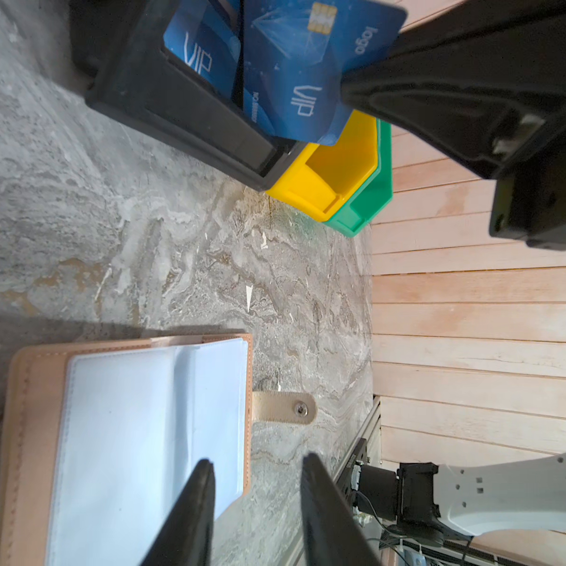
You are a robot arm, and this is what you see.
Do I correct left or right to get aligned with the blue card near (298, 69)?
Pretty sure it's right.
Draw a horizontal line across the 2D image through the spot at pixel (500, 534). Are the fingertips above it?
Yes.
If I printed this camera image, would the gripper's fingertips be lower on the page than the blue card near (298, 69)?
Yes.
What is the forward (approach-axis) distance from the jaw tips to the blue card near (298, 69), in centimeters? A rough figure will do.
10 centimeters from the fingertips.
